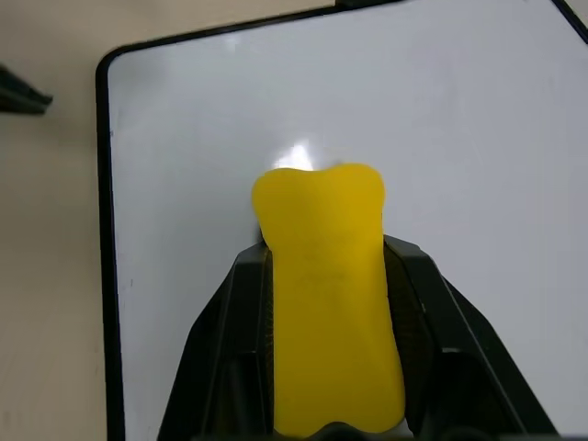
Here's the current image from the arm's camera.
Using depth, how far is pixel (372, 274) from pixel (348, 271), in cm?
0.6 centimetres
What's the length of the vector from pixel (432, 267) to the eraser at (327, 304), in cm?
2.5 centimetres
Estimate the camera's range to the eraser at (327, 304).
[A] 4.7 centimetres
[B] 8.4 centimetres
B
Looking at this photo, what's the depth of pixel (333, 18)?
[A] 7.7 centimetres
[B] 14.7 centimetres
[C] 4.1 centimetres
B
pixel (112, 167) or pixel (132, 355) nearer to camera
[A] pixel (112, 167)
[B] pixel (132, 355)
B
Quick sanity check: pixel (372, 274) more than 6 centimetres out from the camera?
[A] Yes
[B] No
A
